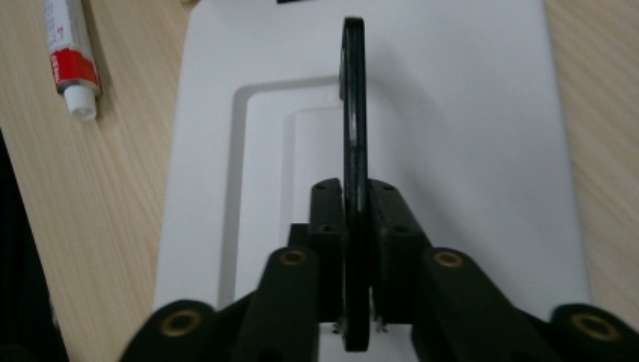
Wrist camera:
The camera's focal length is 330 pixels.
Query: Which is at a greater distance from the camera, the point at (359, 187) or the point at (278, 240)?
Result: the point at (278, 240)
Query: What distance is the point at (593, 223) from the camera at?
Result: about 0.141 m
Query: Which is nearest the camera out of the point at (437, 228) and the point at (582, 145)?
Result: the point at (437, 228)
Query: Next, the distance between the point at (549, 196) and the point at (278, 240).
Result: about 0.110 m
